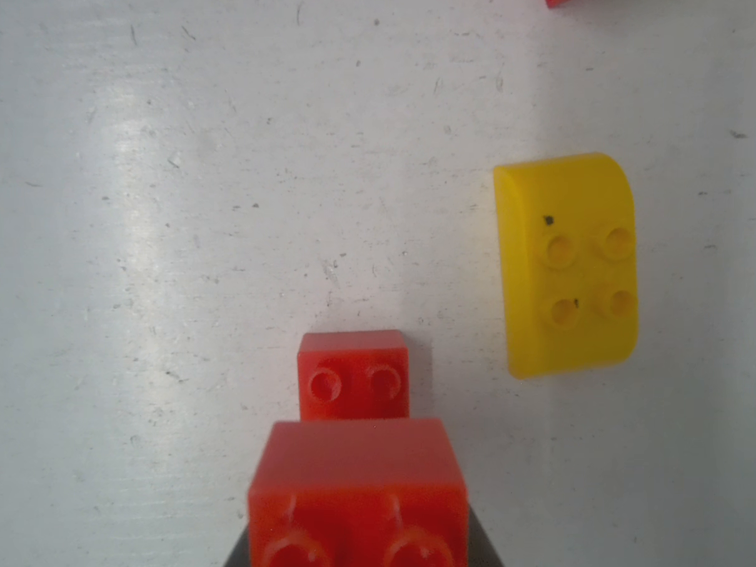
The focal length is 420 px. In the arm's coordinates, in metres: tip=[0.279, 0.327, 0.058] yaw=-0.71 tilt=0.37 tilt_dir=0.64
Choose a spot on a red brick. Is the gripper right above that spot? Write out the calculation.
Red brick: pixel (357, 474)
Where the gripper would land: (327, 415)
Gap right in the picture ≈ -0.002 m
Gap up in the picture ≈ 0.026 m (measured in the arm's xy plane; from this camera angle, the point appears below the landing spot)
Picture right, in the arm's axes = (cos(yaw), sin(yaw)) = (cos(-0.71), sin(-0.71)) = (0.758, -0.652)
Picture up, in the arm's axes = (-sin(yaw), cos(yaw)) = (0.652, 0.758)
Move = gap right × picture right + gap up × picture up = -0.002 × (0.758, -0.652) + 0.026 × (0.652, 0.758) = (0.015, 0.021) m
New position = tip + move = (0.279, 0.327) + (0.015, 0.021) = (0.294, 0.348) m
Length of the move = √(0.015² + 0.021²) = 0.026 m
Lined up (within 0.02 m)? 0.026 ≥ 0.02, so no
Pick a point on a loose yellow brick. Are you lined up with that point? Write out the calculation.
Loose yellow brick: pixel (567, 266)
Where the gripper would land: (327, 415)
Gap right in the picture ≈ 0.063 m
Gap up in the picture ≈ 0.049 m
Picture right, in the arm's axes = (cos(yaw), sin(yaw)) = (cos(-0.71), sin(-0.71)) = (0.758, -0.652)
Picture up, in the arm's axes = (-sin(yaw), cos(yaw)) = (0.652, 0.758)
Move = gap right × picture right + gap up × picture up = 0.063 × (0.758, -0.652) + 0.049 × (0.652, 0.758) = (0.080, -0.004) m
New position = tip + move = (0.279, 0.327) + (0.080, -0.004) = (0.359, 0.323) m
Length of the move = √(0.080² + (-0.004)²) = 0.080 m
Lined up (within 0.02 m)? 0.080 ≥ 0.02, so no
